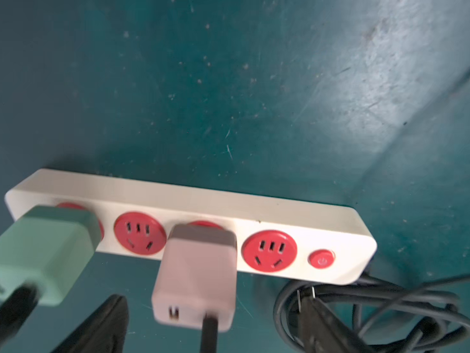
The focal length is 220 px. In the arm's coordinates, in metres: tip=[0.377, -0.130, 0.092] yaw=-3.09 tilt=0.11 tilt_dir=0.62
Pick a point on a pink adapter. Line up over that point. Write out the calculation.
Pink adapter: at (197, 276)
Where the gripper would land: (219, 253)
Error right in the picture ~ -0.011 m
Error up in the picture ~ -0.004 m
Picture right, in the arm's axes = (cos(yaw), sin(yaw)) = (cos(-3.09), sin(-3.09)) = (-0.999, -0.052)
Picture up, in the arm's axes = (-sin(yaw), cos(yaw)) = (0.052, -0.999)
Move = error right * picture right + error up * picture up = -0.011 * (-0.999, -0.052) + (-0.004) * (0.052, -0.999) = (0.011, 0.005) m
Goal = tip + move = (0.377, -0.130) + (0.011, 0.005) = (0.388, -0.125) m
Length of the move = sqrt(0.011**2 + 0.005**2) = 0.012 m
Lined up to begin with (within 0.02 m)? 0.012 < 0.02, so yes
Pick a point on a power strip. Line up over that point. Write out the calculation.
Power strip: at (210, 207)
Where the gripper would land: (219, 253)
Error right in the picture ~ -0.009 m
Error up in the picture ~ 0.008 m
Picture right, in the arm's axes = (cos(yaw), sin(yaw)) = (cos(-3.09), sin(-3.09)) = (-0.999, -0.052)
Picture up, in the arm's axes = (-sin(yaw), cos(yaw)) = (0.052, -0.999)
Move = error right * picture right + error up * picture up = -0.009 * (-0.999, -0.052) + 0.008 * (0.052, -0.999) = (0.009, -0.008) m
Goal = tip + move = (0.377, -0.130) + (0.009, -0.008) = (0.386, -0.138) m
Length of the move = sqrt(0.009**2 + (-0.008)**2) = 0.012 m
Lined up to begin with (within 0.02 m)? 0.012 < 0.02, so yes
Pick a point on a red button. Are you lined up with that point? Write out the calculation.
Red button: at (322, 259)
Where the gripper would land: (219, 253)
Error right in the picture ~ 0.067 m
Error up in the picture ~ -0.020 m
Picture right, in the arm's axes = (cos(yaw), sin(yaw)) = (cos(-3.09), sin(-3.09)) = (-0.999, -0.052)
Picture up, in the arm's axes = (-sin(yaw), cos(yaw)) = (0.052, -0.999)
Move = error right * picture right + error up * picture up = 0.067 * (-0.999, -0.052) + (-0.020) * (0.052, -0.999) = (-0.068, 0.016) m
Goal = tip + move = (0.377, -0.130) + (-0.068, 0.016) = (0.309, -0.114) m
Length of the move = sqrt((-0.068)**2 + 0.016**2) = 0.070 m
Lined up (within 0.02 m)? 0.070 >= 0.02, so no
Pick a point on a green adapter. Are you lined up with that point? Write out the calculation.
Green adapter: at (33, 257)
Where the gripper would land: (219, 253)
Error right in the picture ~ -0.091 m
Error up in the picture ~ 0.011 m
Picture right, in the arm's axes = (cos(yaw), sin(yaw)) = (cos(-3.09), sin(-3.09)) = (-0.999, -0.052)
Picture up, in the arm's axes = (-sin(yaw), cos(yaw)) = (0.052, -0.999)
Move = error right * picture right + error up * picture up = -0.091 * (-0.999, -0.052) + 0.011 * (0.052, -0.999) = (0.091, -0.006) m
Goal = tip + move = (0.377, -0.130) + (0.091, -0.006) = (0.468, -0.136) m
Length of the move = sqrt(0.091**2 + (-0.006)**2) = 0.091 m
Lined up (within 0.02 m)? 0.091 >= 0.02, so no
